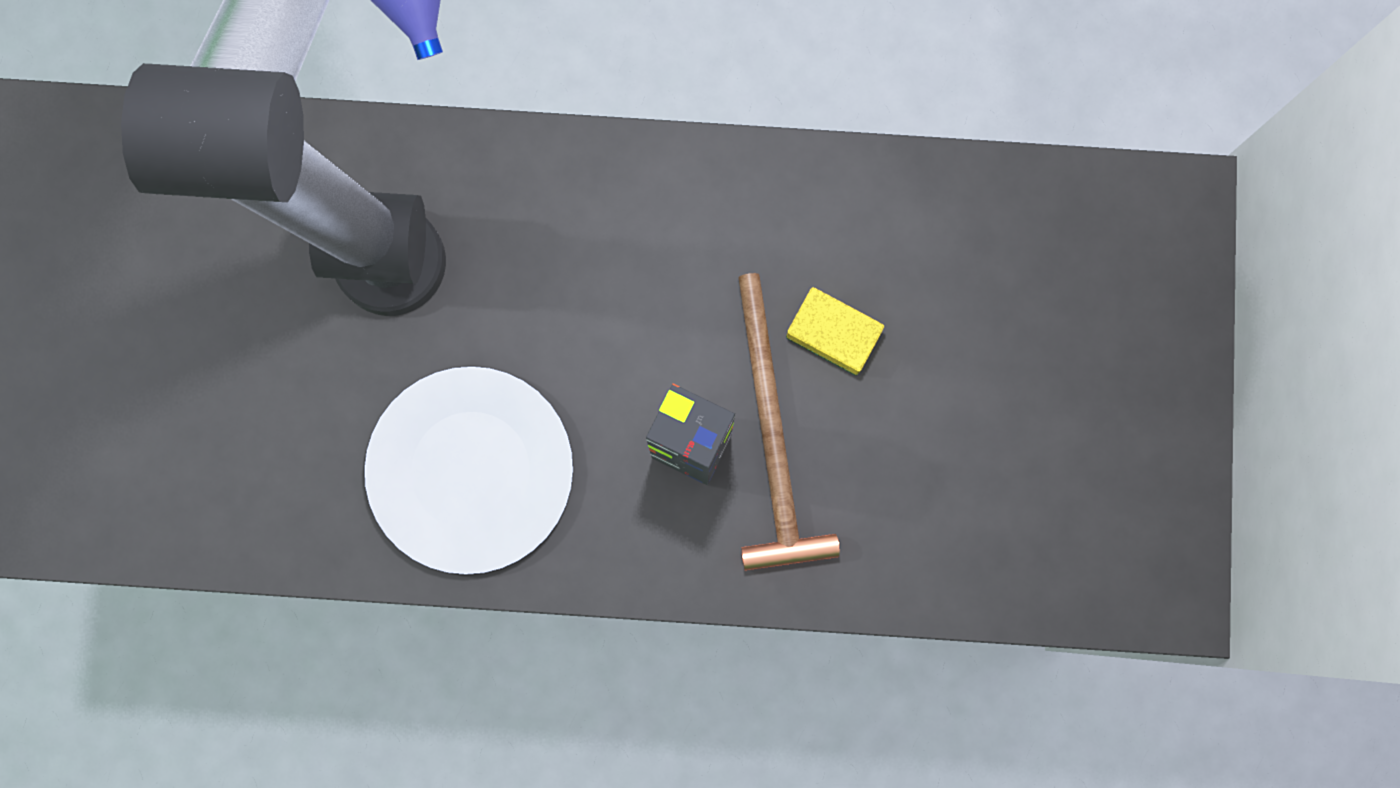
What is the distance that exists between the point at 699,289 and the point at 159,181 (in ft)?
2.58

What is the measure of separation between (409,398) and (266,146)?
685 mm

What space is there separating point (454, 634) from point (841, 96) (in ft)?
3.95

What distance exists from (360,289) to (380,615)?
3.480 ft

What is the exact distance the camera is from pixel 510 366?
1.80 metres

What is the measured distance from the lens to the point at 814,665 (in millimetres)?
2680

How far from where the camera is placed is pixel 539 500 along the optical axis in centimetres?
176.7

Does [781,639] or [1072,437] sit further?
[781,639]

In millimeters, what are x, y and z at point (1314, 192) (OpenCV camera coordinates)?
(639, -210, 1590)

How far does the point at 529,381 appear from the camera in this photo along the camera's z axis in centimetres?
179.8

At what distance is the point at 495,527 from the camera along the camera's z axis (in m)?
1.77

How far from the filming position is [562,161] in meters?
1.84

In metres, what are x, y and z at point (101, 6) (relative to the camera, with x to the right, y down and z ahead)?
(-1.118, -0.724, 2.855)

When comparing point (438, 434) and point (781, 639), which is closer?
point (438, 434)

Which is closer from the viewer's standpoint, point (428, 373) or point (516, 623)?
point (428, 373)

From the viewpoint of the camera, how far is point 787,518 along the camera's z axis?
1.75 metres

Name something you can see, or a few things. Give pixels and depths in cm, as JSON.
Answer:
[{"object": "box", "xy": [690, 434], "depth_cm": 157.7}, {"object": "hammer", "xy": [774, 448], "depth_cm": 176.1}]

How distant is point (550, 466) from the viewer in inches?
69.73
